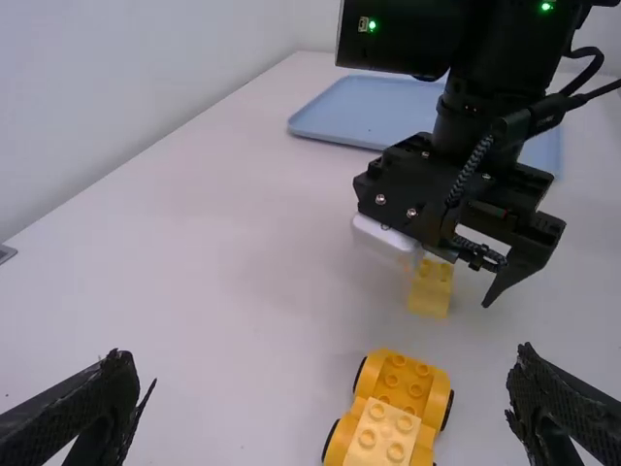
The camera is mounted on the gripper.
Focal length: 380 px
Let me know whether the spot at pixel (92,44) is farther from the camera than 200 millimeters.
Yes.
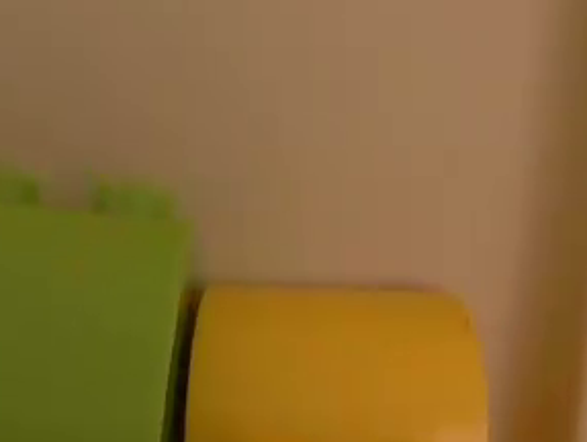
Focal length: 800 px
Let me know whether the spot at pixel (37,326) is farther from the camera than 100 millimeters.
No.
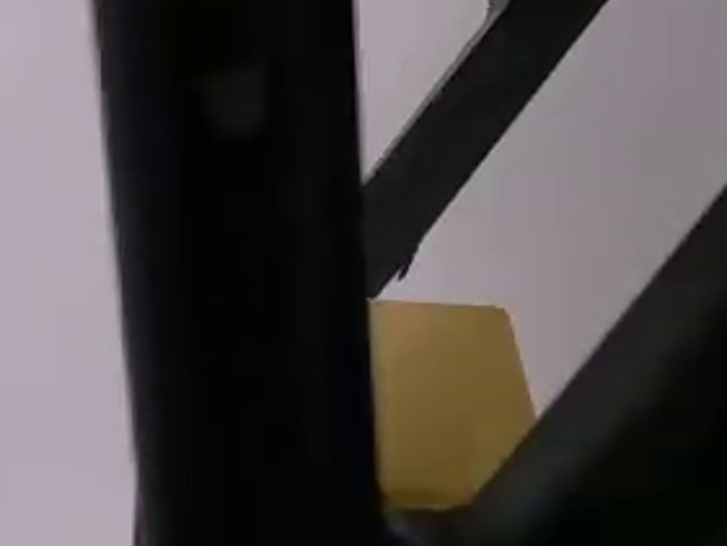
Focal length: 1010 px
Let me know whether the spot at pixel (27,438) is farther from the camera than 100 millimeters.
Yes.
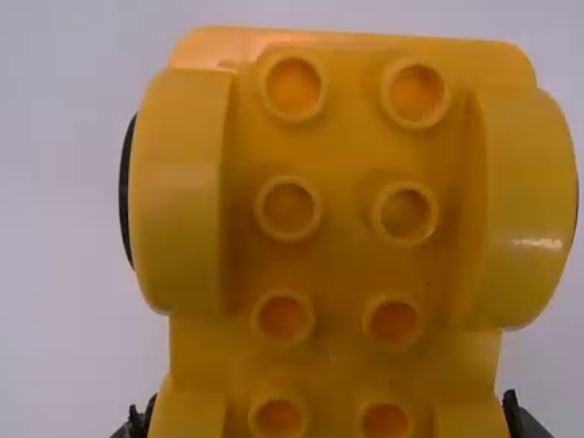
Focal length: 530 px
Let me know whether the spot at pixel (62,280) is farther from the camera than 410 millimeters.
No.
